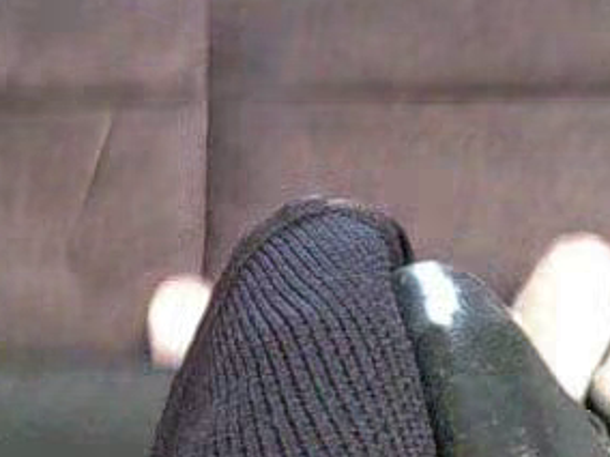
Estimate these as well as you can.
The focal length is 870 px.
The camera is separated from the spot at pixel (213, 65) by 982 millimetres.
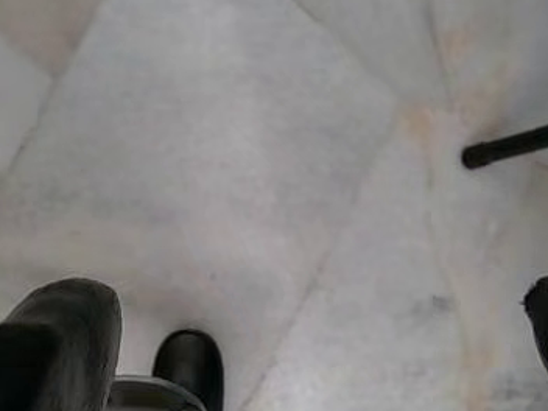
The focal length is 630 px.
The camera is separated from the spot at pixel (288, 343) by 622 millimetres.
